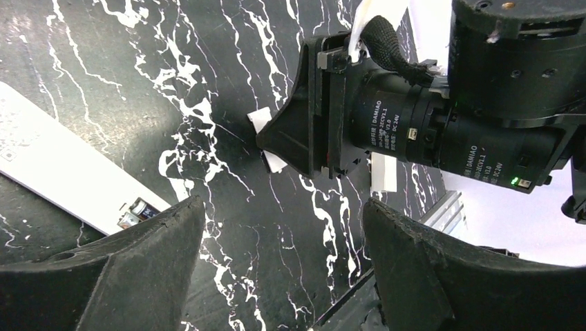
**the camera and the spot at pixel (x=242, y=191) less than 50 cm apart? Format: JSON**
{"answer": true}

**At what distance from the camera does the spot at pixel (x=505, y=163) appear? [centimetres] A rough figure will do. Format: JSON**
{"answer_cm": 15}

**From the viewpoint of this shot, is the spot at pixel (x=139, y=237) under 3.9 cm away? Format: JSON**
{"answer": false}

